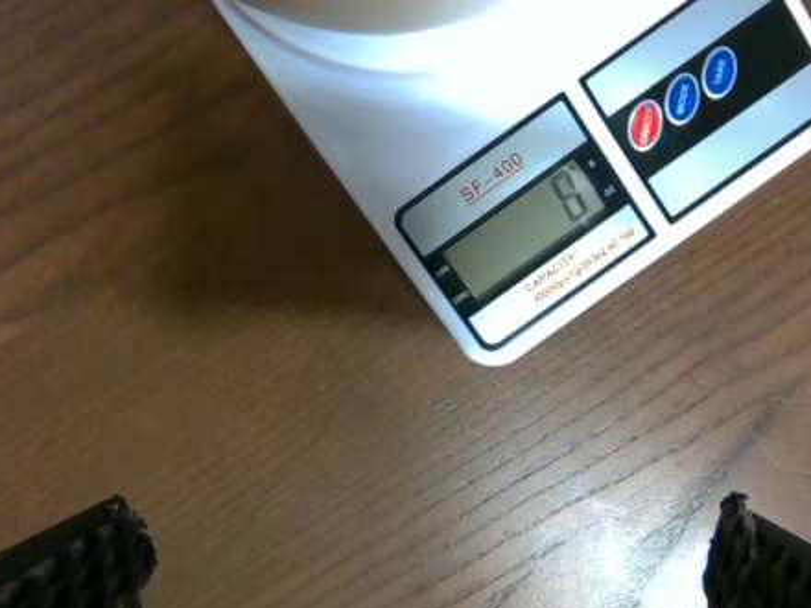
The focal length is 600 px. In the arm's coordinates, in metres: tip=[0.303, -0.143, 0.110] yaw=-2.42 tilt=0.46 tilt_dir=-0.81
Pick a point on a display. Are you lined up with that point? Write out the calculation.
Display: at (557, 209)
Going straight down, the gripper lands at: (436, 426)
Gap right in the image ≈ 0.038 m
Gap up in the image ≈ 0.074 m
Image right, in the arm's axes = (cos(yaw), sin(yaw)) = (cos(-2.42), sin(-2.42)) = (-0.751, -0.661)
Image up, in the arm's axes = (-sin(yaw), cos(yaw)) = (0.661, -0.751)
Move = gap right × image right + gap up × image up = 0.038 × (-0.751, -0.661) + 0.074 × (0.661, -0.751) = (0.020, -0.081) m
New position = tip + move = (0.303, -0.143) + (0.020, -0.081) = (0.323, -0.224) m
Length of the move = √(0.020² + (-0.081)²) = 0.083 m
Lined up (within 0.02 m)? 0.083 ≥ 0.02, so no
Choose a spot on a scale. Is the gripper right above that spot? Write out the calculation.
Scale: at (540, 135)
Going straight down, the gripper lands at: (436, 426)
Gap right in the image ≈ 0.032 m
Gap up in the image ≈ 0.097 m
Image right, in the arm's axes = (cos(yaw), sin(yaw)) = (cos(-2.42), sin(-2.42)) = (-0.751, -0.661)
Image up, in the arm's axes = (-sin(yaw), cos(yaw)) = (0.661, -0.751)
Move = gap right × image right + gap up × image up = 0.032 × (-0.751, -0.661) + 0.097 × (0.661, -0.751) = (0.040, -0.094) m
New position = tip + move = (0.303, -0.143) + (0.040, -0.094) = (0.343, -0.237) m
Length of the move = √(0.040² + (-0.094)²) = 0.102 m
Lined up (within 0.02 m)? 0.102 ≥ 0.02, so no
